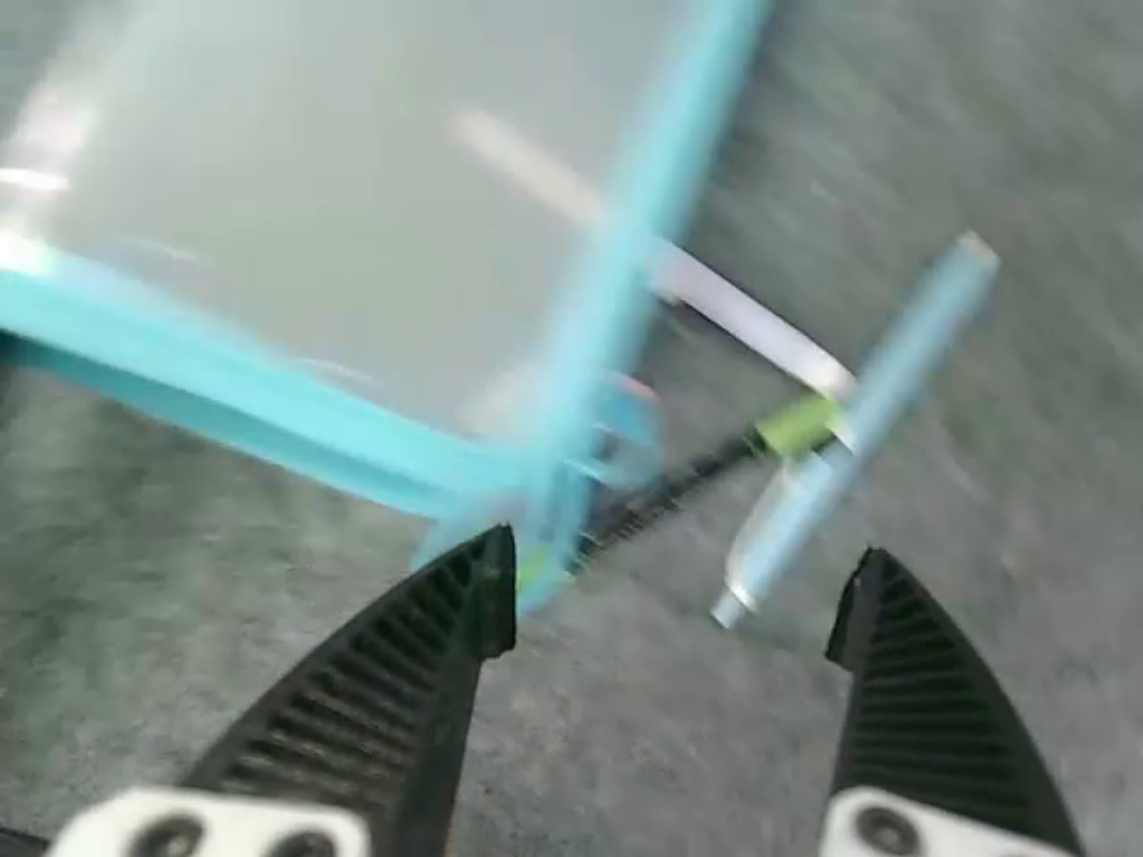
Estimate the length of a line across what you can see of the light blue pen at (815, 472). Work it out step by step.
Physical size ≈ 14.6 cm
Opposite edges: (712, 610), (988, 245)
Apparent size = √((988 - 712)² + (610 - 245)²) = 458 px
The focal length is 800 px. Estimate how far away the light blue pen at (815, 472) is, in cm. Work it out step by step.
Depth = focal length · physical size / apparent size = 800 · 14.6 / 458 = 25.5 cm
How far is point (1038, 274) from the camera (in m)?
0.254
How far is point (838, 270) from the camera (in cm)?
25.4
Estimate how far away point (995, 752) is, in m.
0.086
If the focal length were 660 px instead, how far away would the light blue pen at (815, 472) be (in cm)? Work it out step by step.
Depth = focal length · physical size / apparent size = 660 · 14.6 / 458 = 21.0 cm
